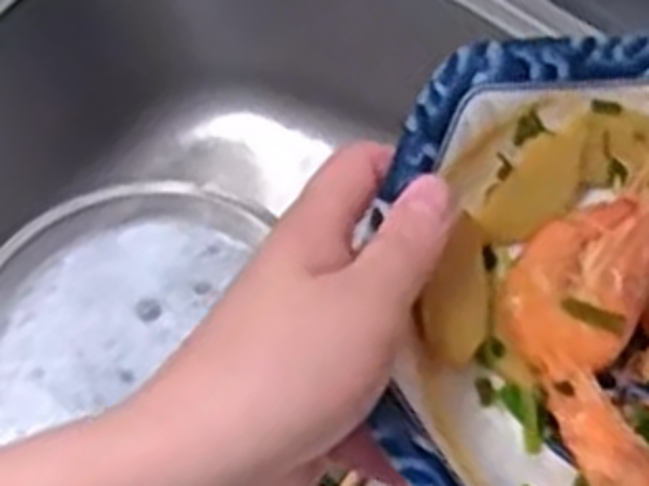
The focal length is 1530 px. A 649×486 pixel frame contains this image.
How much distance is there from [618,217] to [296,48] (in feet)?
1.444

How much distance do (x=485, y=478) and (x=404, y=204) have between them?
9.1 centimetres

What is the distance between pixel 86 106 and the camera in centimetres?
91.0

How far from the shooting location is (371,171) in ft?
1.571

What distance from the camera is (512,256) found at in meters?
0.508

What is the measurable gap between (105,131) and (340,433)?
1.745 feet

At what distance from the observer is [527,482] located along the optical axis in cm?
48.9

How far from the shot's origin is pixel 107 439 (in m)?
0.409

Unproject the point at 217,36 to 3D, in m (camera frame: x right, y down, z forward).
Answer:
(-0.063, -0.123, 0.908)

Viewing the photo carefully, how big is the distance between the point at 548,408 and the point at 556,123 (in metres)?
0.101

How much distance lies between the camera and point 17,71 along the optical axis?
0.867 m

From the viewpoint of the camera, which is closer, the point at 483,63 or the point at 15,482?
the point at 15,482

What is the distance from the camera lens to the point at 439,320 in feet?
1.569

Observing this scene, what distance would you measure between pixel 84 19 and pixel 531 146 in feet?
1.374

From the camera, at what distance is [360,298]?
43.5 cm

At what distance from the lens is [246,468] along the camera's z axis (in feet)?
1.366

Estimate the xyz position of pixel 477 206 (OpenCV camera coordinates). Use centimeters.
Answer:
(5.1, -1.2, 50.7)

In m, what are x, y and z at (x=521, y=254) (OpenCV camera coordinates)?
(0.065, 0.004, 0.504)

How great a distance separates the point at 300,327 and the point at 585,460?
113mm
